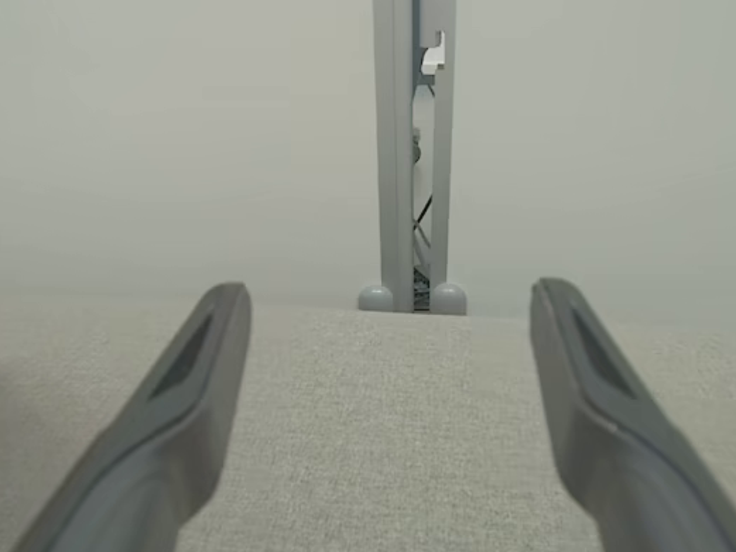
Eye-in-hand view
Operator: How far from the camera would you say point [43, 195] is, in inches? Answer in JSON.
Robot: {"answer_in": 28.9}
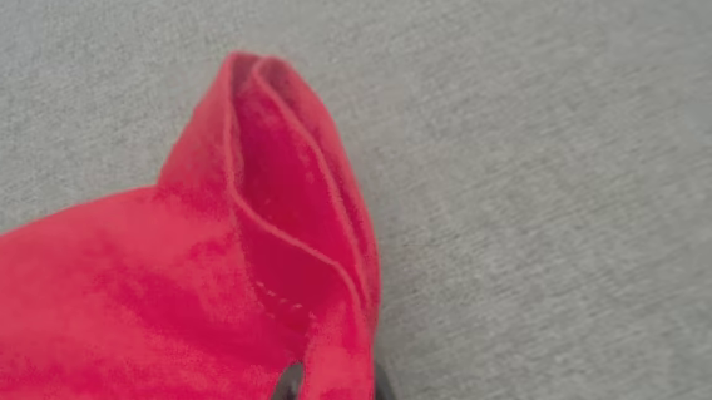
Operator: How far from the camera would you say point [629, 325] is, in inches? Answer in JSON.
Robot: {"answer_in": 4.0}
